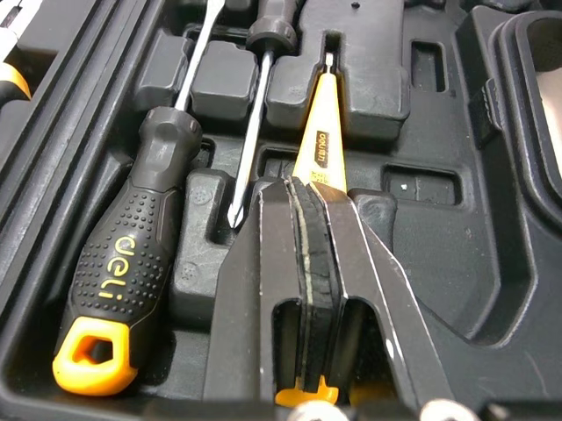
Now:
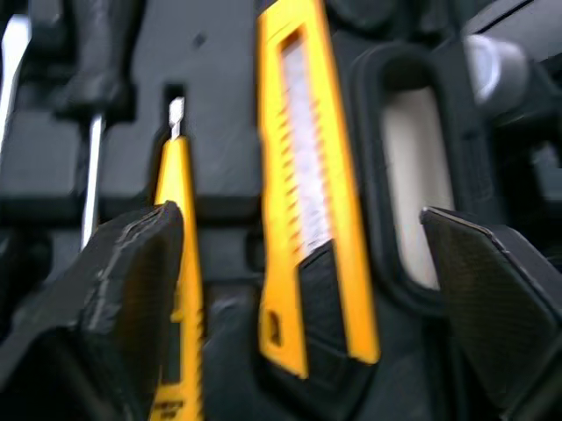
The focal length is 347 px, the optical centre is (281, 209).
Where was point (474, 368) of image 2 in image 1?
on the gripper
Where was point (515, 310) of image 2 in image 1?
on the gripper
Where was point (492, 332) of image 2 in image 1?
on the gripper
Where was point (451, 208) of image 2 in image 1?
out of view
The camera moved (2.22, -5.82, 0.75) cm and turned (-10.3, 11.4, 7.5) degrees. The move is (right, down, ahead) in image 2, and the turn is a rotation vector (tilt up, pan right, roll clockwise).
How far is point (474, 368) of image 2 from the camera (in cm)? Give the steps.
Match in image 1: it moves with the camera, so can't triangulate
Depth by eye ≈ 7.7 cm
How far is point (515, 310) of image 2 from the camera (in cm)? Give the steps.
Match in image 1: it moves with the camera, so can't triangulate
Depth by eye ≈ 6.4 cm
